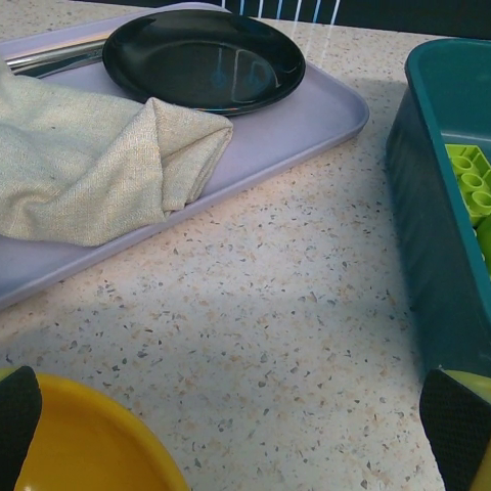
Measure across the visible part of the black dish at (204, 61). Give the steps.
True size ≈ 14.8 cm
Edges: (105, 43), (303, 75)
Size in pixels = √((303 − 105)² + (75 − 43)²) = 201 px
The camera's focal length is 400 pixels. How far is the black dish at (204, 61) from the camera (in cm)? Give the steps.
Distance = focal length × true size ÷ size in pixels = 400 × 14.8 ÷ 201 = 29.5 cm
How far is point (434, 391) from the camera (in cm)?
8.8
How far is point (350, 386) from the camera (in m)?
0.172
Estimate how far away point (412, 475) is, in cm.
15.2
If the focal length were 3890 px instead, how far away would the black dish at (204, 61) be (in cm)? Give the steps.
Distance = focal length × true size ÷ size in pixels = 3890 × 14.8 ÷ 201 = 286.4 cm
